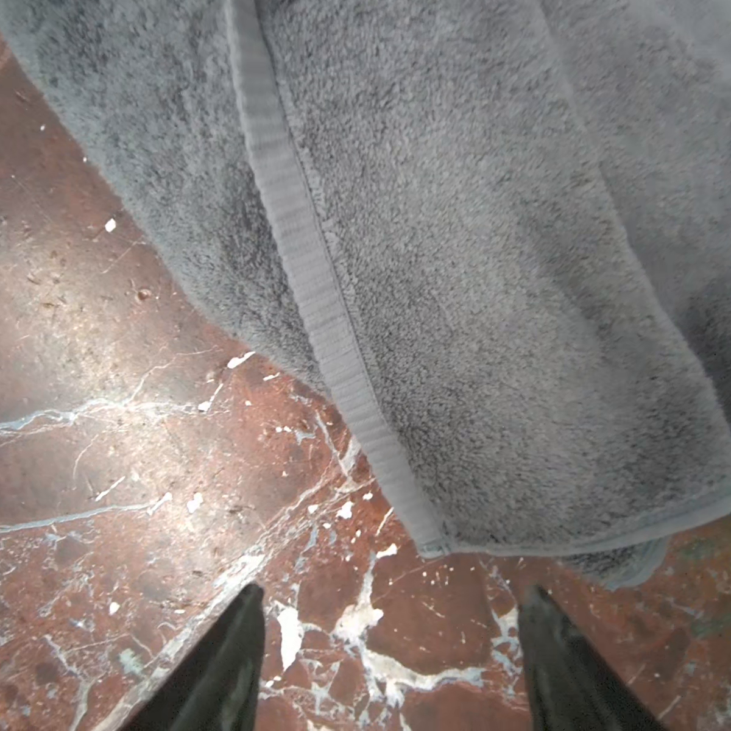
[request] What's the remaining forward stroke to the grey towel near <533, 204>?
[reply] Still 10.1cm.
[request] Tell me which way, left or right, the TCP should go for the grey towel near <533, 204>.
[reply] Pretty sure it's right.
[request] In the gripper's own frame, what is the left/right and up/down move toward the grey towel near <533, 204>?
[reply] It's 5.7cm to the right and 7.0cm up.
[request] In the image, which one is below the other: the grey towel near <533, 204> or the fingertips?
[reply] In the image, the fingertips are below the grey towel near <533, 204>.
